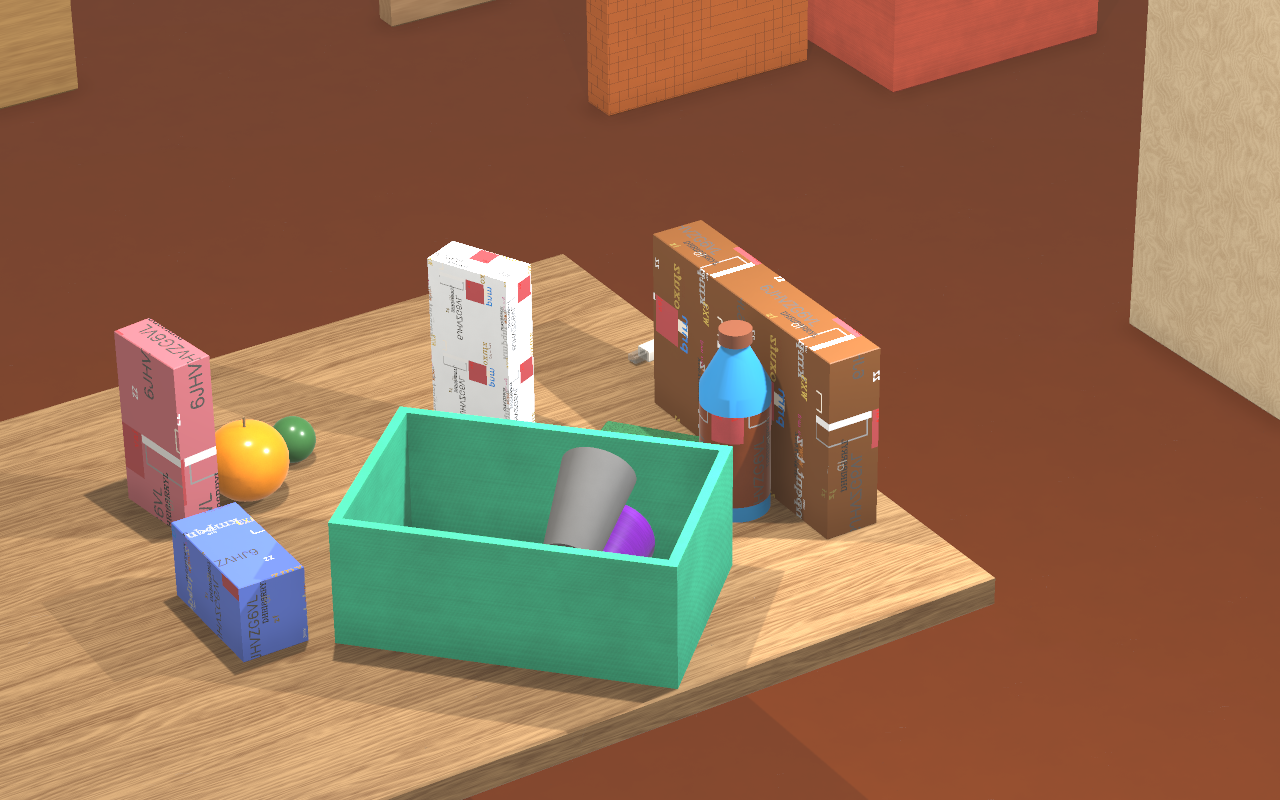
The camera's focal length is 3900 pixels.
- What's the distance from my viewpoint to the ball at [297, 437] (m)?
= 3.55
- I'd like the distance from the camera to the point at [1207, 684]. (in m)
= 4.51
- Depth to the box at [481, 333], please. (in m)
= 3.52
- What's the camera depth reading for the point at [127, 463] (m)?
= 3.50
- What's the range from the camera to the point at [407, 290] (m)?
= 5.37
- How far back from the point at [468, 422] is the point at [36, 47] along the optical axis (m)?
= 2.47
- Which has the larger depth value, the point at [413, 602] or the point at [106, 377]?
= point at [106, 377]
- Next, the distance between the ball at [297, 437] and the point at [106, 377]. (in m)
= 1.67
